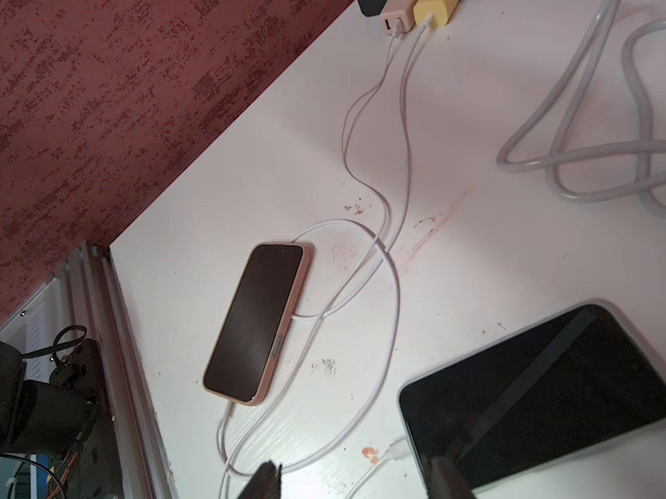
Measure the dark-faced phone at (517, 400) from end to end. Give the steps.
Actual size ~ 14.7 cm
Endpoints: (410, 440), (644, 354)
Apparent size = sqrt((644 - 410)**2 + (440 - 354)**2) = 249 px
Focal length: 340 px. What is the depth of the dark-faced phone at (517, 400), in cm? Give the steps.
Distance from the camera = focal length * actual size / apparent size = 340 * 14.7 / 249 = 20.1 cm
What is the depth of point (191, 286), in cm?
40.8
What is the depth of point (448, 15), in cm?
40.5
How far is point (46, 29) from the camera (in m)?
0.41
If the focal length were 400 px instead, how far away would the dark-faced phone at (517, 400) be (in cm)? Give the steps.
Distance from the camera = focal length * actual size / apparent size = 400 * 14.7 / 249 = 23.6 cm
